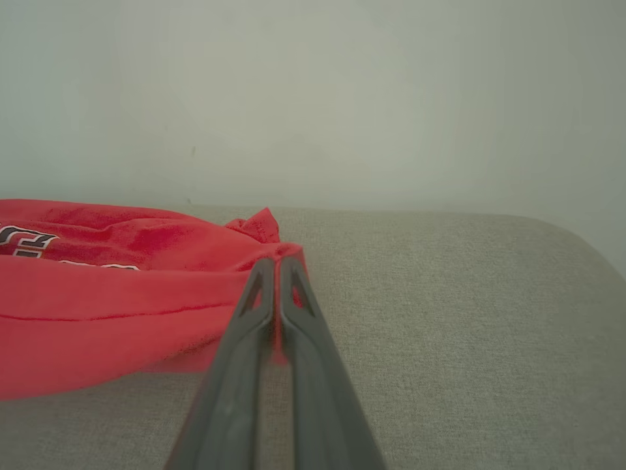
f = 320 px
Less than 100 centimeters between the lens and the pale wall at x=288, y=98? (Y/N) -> Y
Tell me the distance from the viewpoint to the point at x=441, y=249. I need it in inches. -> 12.6
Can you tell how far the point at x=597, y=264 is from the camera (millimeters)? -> 333
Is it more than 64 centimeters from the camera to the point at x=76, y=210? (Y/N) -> N
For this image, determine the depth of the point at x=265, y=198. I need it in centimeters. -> 51.7
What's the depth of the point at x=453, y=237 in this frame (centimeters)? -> 34.0
